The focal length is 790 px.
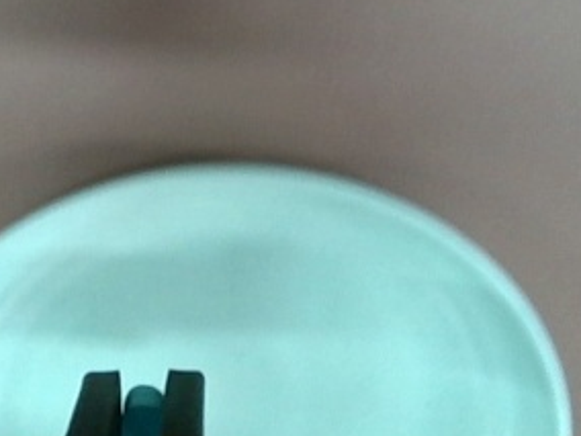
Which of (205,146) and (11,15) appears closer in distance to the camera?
(11,15)

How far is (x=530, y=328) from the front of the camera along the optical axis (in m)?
0.224

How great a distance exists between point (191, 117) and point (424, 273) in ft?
0.252

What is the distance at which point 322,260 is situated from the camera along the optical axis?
0.227m

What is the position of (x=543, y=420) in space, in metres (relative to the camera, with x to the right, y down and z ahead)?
(0.071, 0.057, 0.240)

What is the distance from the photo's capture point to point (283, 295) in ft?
0.763

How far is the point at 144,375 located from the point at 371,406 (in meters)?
0.070

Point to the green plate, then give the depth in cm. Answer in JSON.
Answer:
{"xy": [359, 316], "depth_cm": 23.8}

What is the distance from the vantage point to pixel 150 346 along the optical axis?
23.6 centimetres

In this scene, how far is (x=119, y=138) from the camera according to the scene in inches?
8.37

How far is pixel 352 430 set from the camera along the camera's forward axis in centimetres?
25.6

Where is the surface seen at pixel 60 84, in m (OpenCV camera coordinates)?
(-0.062, -0.035, 0.205)

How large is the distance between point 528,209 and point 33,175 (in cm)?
14.0

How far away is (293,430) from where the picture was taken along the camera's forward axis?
0.254m

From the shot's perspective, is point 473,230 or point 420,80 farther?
point 473,230

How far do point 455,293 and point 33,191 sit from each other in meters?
0.120

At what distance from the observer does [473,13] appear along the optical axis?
0.687ft
